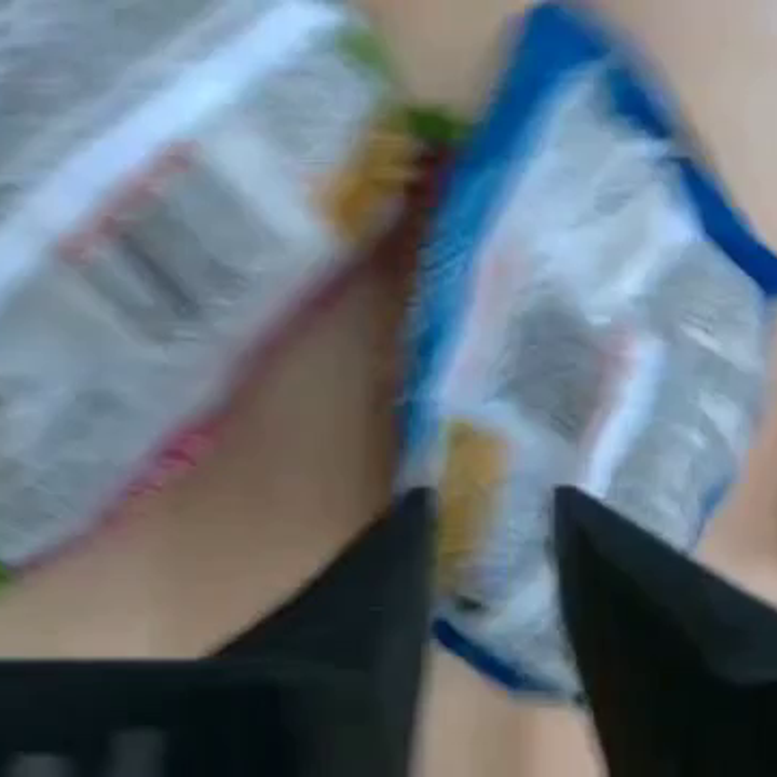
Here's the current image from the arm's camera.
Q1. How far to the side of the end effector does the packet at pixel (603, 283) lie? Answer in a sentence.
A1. The off-center distance of the packet at pixel (603, 283) from the gripper centerline is 0.023 m right.

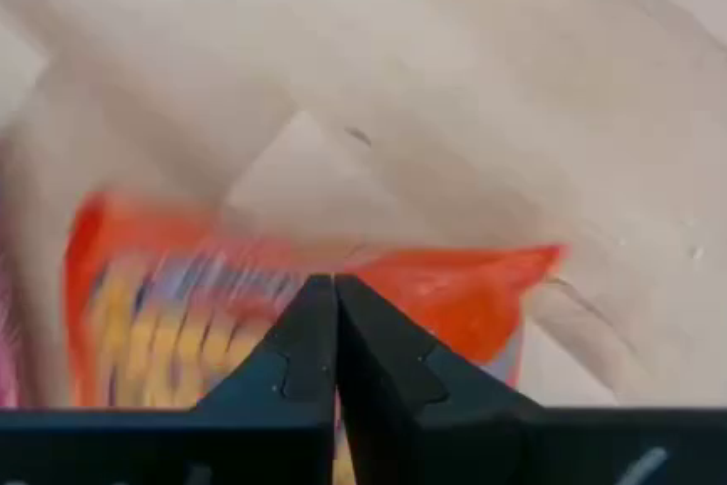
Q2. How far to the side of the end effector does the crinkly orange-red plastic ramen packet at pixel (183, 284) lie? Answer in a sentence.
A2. The off-center distance of the crinkly orange-red plastic ramen packet at pixel (183, 284) from the gripper centerline is 0.045 m left.

